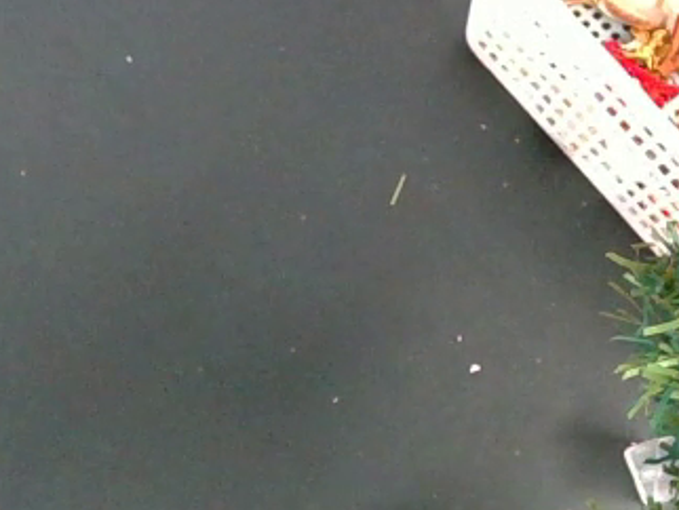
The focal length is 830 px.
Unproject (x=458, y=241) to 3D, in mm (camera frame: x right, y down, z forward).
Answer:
(67, -8, 462)

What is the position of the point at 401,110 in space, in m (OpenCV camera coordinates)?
(0.037, -0.084, 0.485)

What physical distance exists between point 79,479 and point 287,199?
0.171 meters

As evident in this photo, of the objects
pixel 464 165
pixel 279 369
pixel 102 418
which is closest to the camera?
pixel 102 418

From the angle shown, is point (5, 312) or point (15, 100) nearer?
point (5, 312)

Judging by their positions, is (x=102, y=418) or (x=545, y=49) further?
(x=545, y=49)

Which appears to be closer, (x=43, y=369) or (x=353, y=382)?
(x=43, y=369)

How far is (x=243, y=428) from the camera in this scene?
1.267 ft

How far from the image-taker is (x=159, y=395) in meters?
0.381

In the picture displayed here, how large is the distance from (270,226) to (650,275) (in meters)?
0.249

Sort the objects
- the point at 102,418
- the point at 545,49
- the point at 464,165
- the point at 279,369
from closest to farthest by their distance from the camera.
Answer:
1. the point at 102,418
2. the point at 279,369
3. the point at 545,49
4. the point at 464,165

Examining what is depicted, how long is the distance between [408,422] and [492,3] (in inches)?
9.26

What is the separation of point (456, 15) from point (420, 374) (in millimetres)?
240

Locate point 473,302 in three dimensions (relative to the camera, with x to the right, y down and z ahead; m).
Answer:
(0.074, 0.026, 0.449)

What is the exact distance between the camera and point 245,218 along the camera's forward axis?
428 mm

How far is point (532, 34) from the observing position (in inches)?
17.46

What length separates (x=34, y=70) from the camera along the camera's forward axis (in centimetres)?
42.5

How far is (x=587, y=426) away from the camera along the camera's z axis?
0.441 metres

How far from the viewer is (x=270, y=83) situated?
465mm

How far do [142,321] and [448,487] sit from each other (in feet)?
0.551

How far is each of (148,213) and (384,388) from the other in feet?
0.475

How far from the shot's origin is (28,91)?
0.419 m

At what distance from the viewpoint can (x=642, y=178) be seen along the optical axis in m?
0.442
